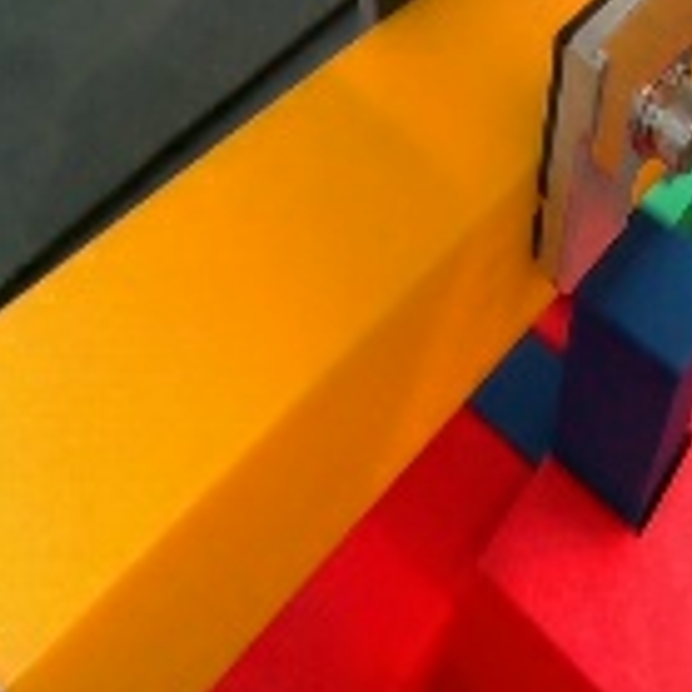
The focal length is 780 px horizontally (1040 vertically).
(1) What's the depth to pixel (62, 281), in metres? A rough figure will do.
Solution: Pixel (62, 281) lies at roughly 0.11 m from the camera.
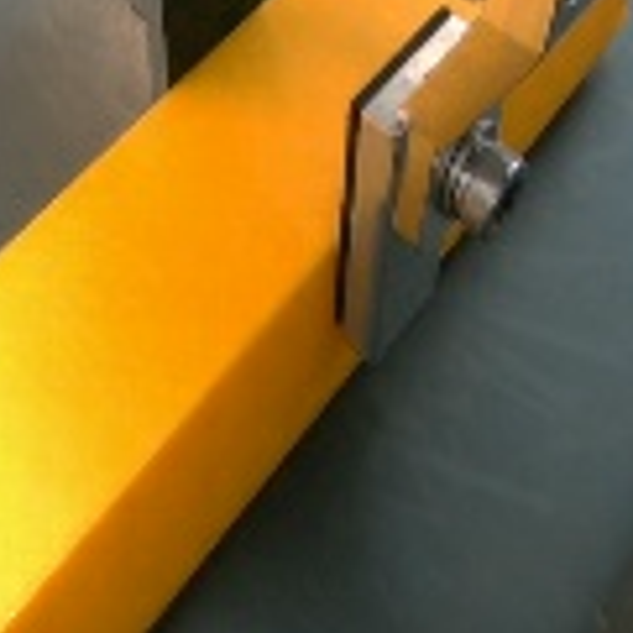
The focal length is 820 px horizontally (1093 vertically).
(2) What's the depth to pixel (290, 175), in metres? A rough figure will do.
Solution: Pixel (290, 175) lies at roughly 0.13 m from the camera.
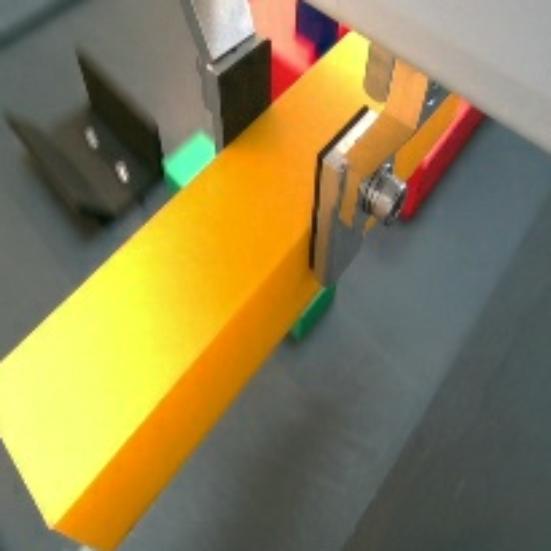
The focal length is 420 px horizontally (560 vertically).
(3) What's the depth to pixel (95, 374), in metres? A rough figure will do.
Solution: Pixel (95, 374) lies at roughly 0.12 m from the camera.
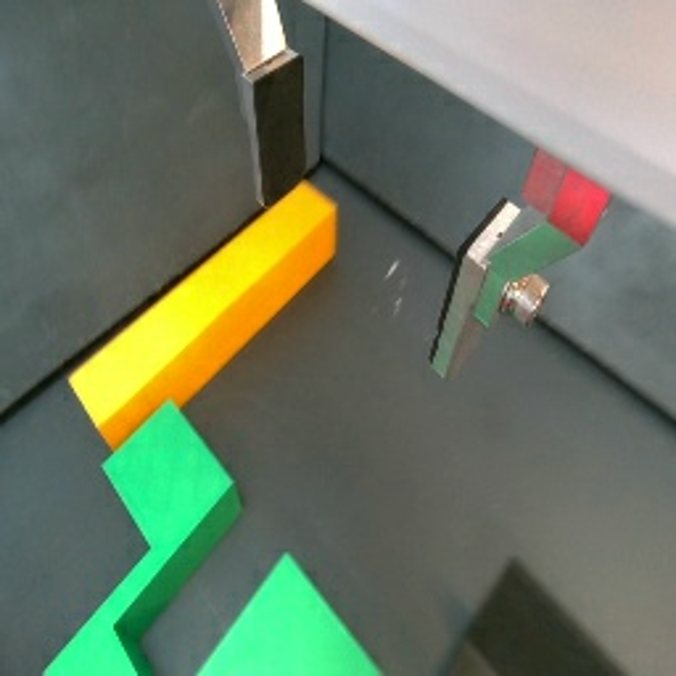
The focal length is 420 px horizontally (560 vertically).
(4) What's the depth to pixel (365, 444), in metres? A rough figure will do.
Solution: Pixel (365, 444) lies at roughly 0.26 m from the camera.
